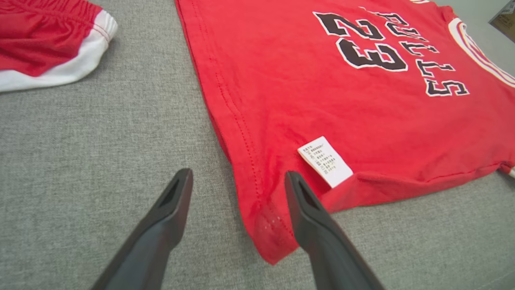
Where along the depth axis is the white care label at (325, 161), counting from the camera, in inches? about 5.4 in
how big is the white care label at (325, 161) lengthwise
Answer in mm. about 29 mm
